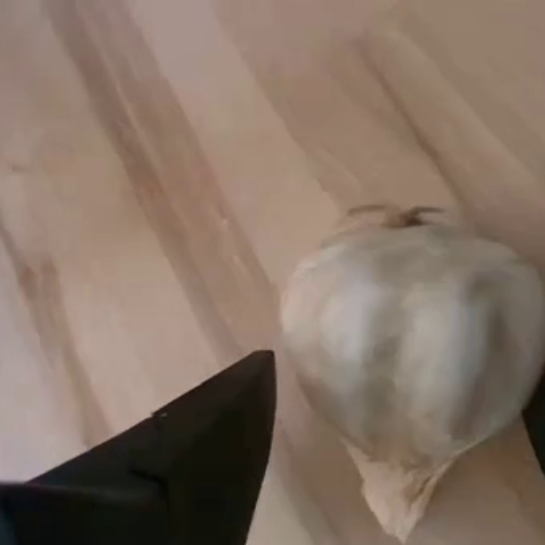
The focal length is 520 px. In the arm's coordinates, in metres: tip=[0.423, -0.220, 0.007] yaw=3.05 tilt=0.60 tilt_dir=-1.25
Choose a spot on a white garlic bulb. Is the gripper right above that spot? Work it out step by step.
White garlic bulb: pixel (419, 312)
Where the gripper would land: (398, 383)
Offset right in the image ≈ 0.009 m
Offset up in the image ≈ 0.011 m
Image right, in the arm's axes = (cos(yaw), sin(yaw)) = (cos(3.05), sin(3.05)) = (-0.996, 0.091)
Image up, in the arm's axes = (-sin(yaw), cos(yaw)) = (-0.091, -0.996)
Move = offset right × image right + offset up × image up = 0.009 × (-0.996, 0.091) + 0.011 × (-0.091, -0.996) = (-0.010, -0.010) m
New position = tip + move = (0.423, -0.220) + (-0.010, -0.010) = (0.413, -0.230) m
Distance to move = √((-0.010)² + (-0.010)²) = 0.014 m
Lined up (within 0.02 m)? 0.014 < 0.02, so yes
